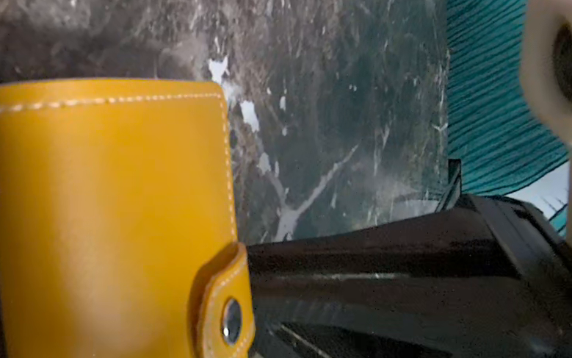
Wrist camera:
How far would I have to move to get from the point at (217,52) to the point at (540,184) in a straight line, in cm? Roughly 58.7cm.
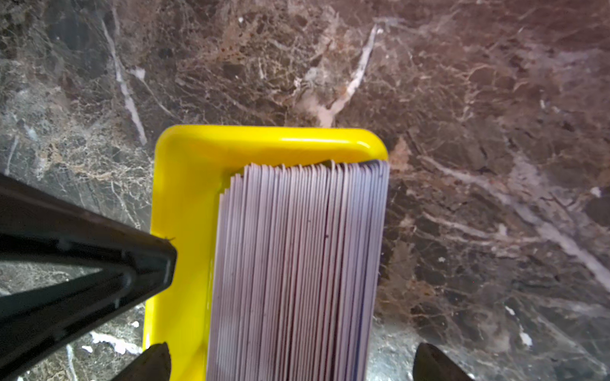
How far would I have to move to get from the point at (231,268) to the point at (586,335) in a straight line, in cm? Roughly 15.1cm.
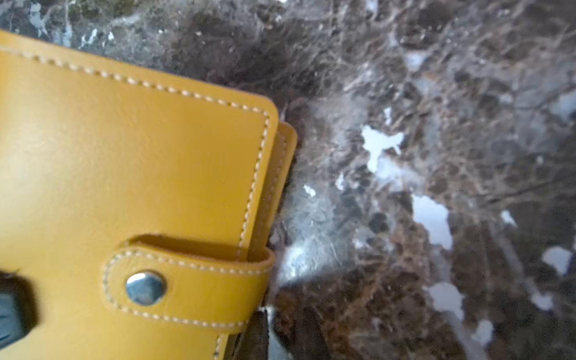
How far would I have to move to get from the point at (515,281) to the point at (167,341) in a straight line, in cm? Roughly 9.7cm.
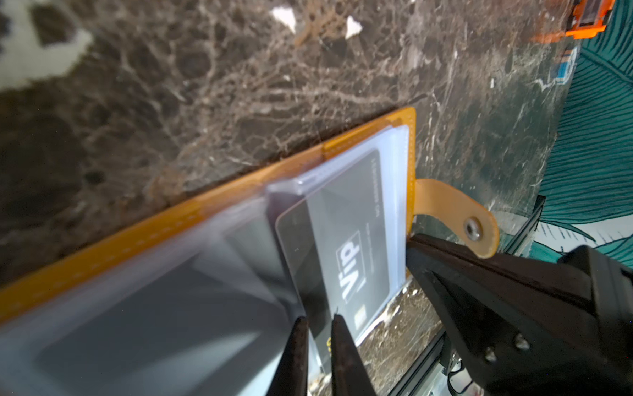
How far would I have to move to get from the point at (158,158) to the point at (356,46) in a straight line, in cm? Roughly 7.5cm.
